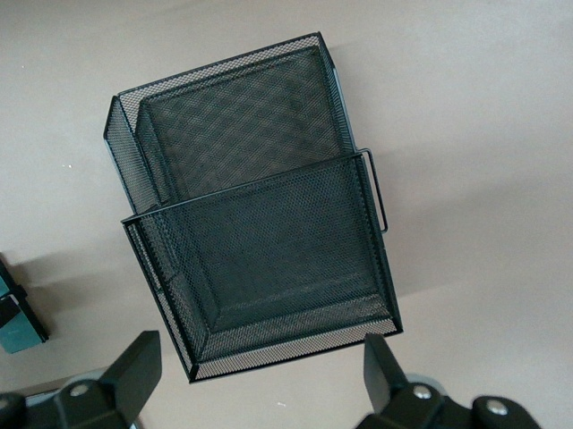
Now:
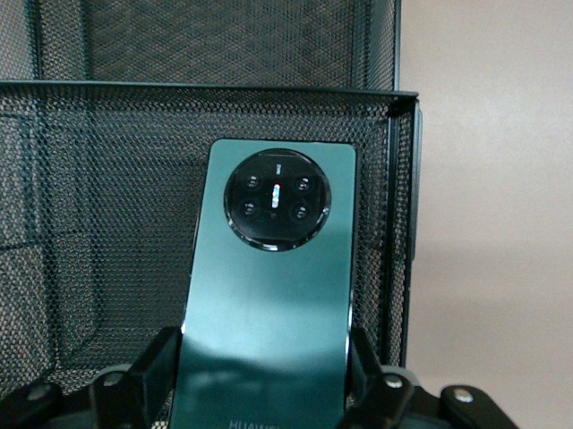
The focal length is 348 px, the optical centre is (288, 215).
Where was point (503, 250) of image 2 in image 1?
[469, 190]
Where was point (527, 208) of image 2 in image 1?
[480, 157]
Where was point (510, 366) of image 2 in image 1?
[495, 266]
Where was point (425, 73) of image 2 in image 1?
[381, 87]
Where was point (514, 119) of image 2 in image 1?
[454, 98]
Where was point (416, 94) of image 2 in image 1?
[361, 150]
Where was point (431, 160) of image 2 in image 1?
[402, 144]
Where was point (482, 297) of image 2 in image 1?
[462, 225]
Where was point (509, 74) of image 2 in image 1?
[442, 67]
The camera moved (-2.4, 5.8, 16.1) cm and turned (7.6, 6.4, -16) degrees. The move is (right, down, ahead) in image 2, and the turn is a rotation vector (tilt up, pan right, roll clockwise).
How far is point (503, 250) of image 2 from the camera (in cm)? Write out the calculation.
In image 1: (469, 190)
Lens distortion: small
Corrected for the turn = (469, 190) rotated by (-7.6, -6.4, 16) degrees = (417, 279)
Shift in x = 417 - 503 = -86 px
Pixels from centre = 417 - 288 = 129 px
Depth = (focal length * move right - pixels from centre * move ahead) / shift = (348 * (-2.4) - 129 * 16.1) / (-86) = (-835.2 - 2076.9) / (-86) = -2912.1 / (-86) = 33.9 cm
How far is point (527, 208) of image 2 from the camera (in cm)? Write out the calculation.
In image 1: (480, 157)
Lens distortion: small
Corrected for the turn = (480, 157) rotated by (-7.6, -6.4, 16) degrees = (434, 252)
Shift in x = 434 - 527 = -93 px
Pixels from centre = 434 - 288 = 146 px
Depth = (focal length * move right - pixels from centre * move ahead) / shift = (348 * (-2.4) - 146 * 16.1) / (-93) = (-835.2 - 2350.6) / (-93) = -3185.8 / (-93) = 34.3 cm
